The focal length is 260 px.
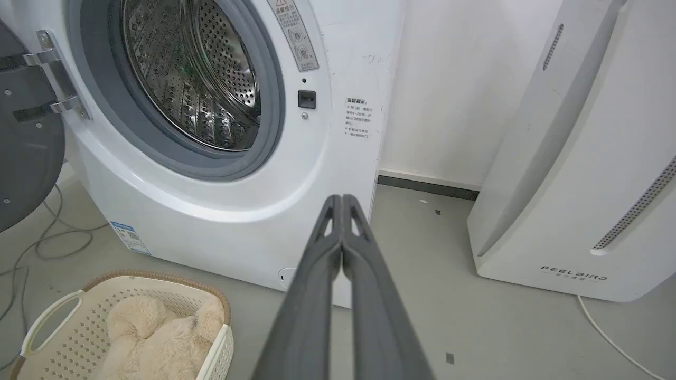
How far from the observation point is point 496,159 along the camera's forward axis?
2.148 feet

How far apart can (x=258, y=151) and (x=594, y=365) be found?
0.797 m

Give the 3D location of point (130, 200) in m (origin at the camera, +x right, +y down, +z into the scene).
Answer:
(-0.422, 0.026, 0.520)

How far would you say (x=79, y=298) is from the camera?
450mm

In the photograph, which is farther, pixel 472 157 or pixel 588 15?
pixel 472 157

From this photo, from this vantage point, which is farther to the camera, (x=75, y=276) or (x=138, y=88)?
(x=75, y=276)

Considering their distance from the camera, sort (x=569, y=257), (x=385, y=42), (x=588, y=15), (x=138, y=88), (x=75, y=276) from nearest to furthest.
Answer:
1. (x=385, y=42)
2. (x=588, y=15)
3. (x=138, y=88)
4. (x=569, y=257)
5. (x=75, y=276)

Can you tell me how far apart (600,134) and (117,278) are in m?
0.879

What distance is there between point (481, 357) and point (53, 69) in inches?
36.76

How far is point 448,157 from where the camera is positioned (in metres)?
0.857

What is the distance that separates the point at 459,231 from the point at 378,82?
0.680 m

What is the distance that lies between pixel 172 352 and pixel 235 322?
173 mm

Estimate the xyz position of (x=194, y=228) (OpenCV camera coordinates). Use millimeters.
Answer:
(-292, 83, 525)

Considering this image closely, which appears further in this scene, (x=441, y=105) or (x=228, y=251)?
(x=441, y=105)

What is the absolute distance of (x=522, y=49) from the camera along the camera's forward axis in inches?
25.23

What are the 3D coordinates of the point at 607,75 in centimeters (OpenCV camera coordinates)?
(38.7, -16.1, 35.2)

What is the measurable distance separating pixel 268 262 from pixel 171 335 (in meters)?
0.197

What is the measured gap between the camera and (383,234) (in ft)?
2.596

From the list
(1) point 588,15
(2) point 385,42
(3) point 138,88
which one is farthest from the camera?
(3) point 138,88

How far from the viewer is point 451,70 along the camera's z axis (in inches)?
27.96

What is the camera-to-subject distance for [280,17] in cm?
27.7

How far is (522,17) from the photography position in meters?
0.605

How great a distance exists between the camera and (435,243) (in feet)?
2.535
